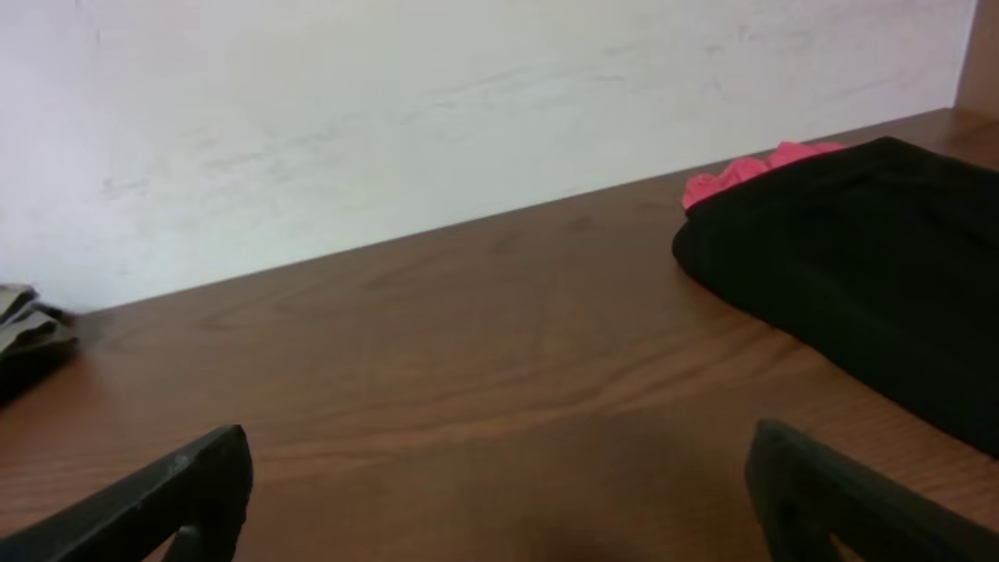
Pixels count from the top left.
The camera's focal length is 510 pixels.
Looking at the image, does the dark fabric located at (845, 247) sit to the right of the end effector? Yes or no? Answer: yes
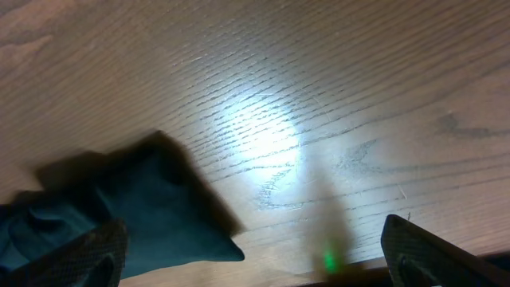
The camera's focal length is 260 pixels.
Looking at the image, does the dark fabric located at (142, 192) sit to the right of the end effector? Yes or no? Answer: no
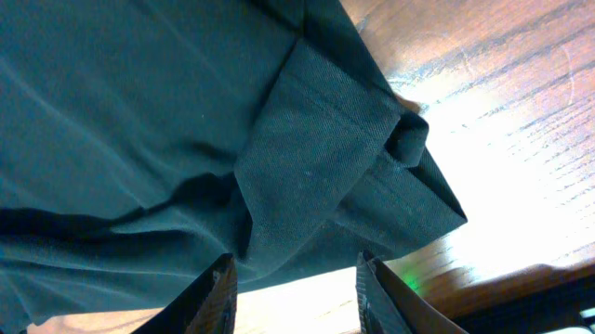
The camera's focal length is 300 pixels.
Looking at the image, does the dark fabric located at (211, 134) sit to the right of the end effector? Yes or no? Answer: no
